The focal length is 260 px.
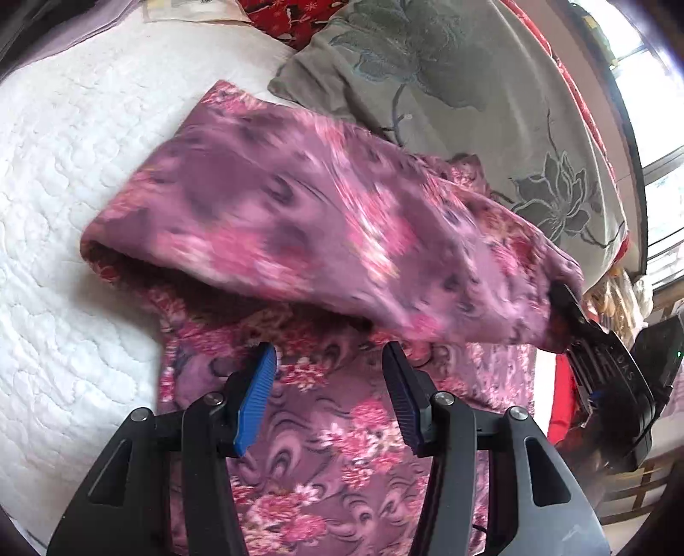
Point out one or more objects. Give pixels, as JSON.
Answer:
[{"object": "white quilted bed", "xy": [64, 171]}]

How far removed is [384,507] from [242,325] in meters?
0.144

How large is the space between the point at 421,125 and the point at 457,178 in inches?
2.37

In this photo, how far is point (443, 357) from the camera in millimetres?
179

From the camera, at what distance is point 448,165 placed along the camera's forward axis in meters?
0.211

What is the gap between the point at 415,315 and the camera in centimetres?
10.9

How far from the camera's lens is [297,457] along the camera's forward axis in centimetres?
10.3

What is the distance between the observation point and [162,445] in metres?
0.057

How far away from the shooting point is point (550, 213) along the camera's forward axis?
254 millimetres

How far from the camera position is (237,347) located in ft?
0.360

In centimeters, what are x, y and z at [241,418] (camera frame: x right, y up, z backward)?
(-2.7, -4.0, -6.8)

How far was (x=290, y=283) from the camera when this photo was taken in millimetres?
91

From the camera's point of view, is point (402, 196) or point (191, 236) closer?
point (191, 236)

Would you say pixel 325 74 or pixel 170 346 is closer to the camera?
pixel 170 346

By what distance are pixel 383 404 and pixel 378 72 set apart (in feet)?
0.861

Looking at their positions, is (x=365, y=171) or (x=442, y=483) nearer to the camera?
(x=442, y=483)

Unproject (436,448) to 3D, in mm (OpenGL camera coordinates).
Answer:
(31, -49, -63)

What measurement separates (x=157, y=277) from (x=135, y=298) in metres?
0.015
